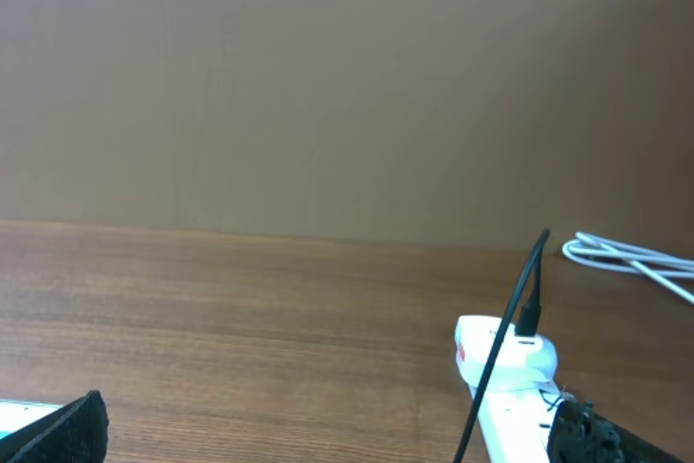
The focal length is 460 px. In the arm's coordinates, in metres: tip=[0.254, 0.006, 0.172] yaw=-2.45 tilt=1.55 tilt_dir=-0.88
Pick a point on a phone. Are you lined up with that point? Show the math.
Phone: pixel (2, 416)
Spot straight below the gripper: below the image
Offset right in the image ≈ -0.217 m
Offset up in the image ≈ 0.163 m
Image right, in the arm's axes = (cos(yaw), sin(yaw)) = (cos(-2.45), sin(-2.45)) = (-0.770, -0.638)
Image up, in the arm's axes = (-sin(yaw), cos(yaw)) = (0.638, -0.770)
Move = offset right * image right + offset up * image up = -0.217 * (-0.770, -0.638) + 0.163 * (0.638, -0.770) = (0.271, 0.013) m
New position = tip + move = (0.254, 0.006) + (0.271, 0.013) = (0.525, 0.019) m
Distance to move = sqrt(0.271^2 + 0.013^2) = 0.271 m
Lined up (within 0.02 m)? 0.271 >= 0.02, so no
